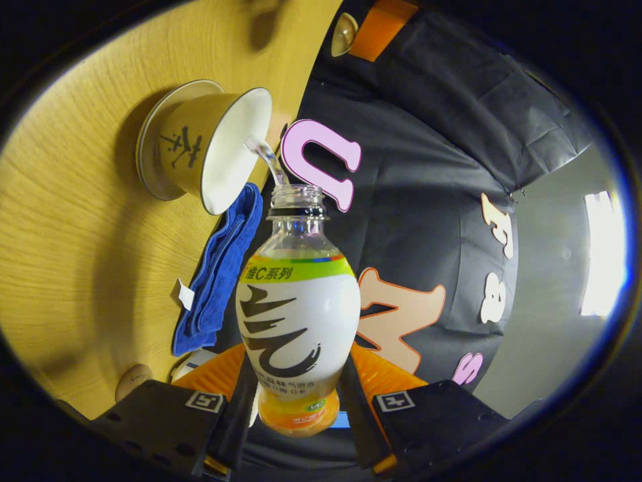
Question: From where this photo was taken, how far away is the point at (418, 183)?
Answer: 81.8 cm

Question: Find the distance between the point at (194, 276) and the camera.
Answer: 30.3 cm

Question: Please report the distance between the lens and the teacup @ (206, 150).
Answer: 7.0 cm

Question: What's the distance to the point at (266, 353) from the camera position?
Answer: 8.1 cm

